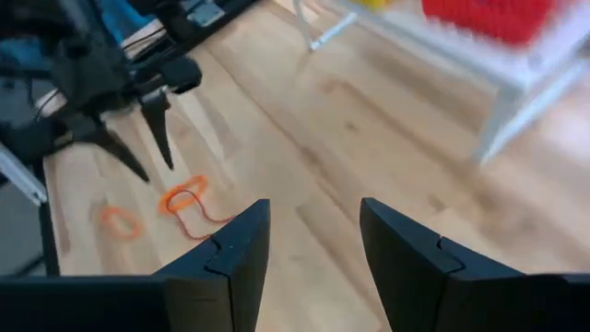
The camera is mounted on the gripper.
**Question:** How far does the camera sit from the surface at (266, 182)?
**Answer:** about 39.9 centimeters

**Question:** Which of the surface at (433, 213) and the surface at (430, 99) is the camera farther from?
**Answer:** the surface at (430, 99)

**Question:** Depth of the surface at (353, 48) from the viewer?
**Answer:** about 46.9 centimeters

**Question:** What's the 3D distance the surface at (41, 248) to the surface at (430, 99)?
**Answer:** about 60.6 centimeters

